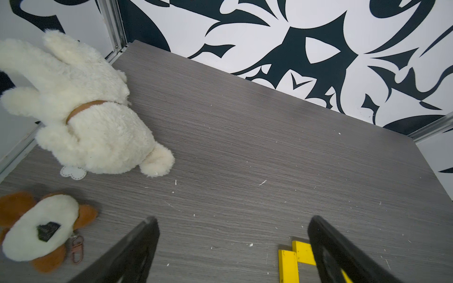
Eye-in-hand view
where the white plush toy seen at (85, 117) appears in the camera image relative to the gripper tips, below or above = above
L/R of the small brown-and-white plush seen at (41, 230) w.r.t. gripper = left
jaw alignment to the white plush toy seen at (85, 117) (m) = left: 0.205, up: 0.009
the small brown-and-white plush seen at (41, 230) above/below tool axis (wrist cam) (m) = down: 0.101
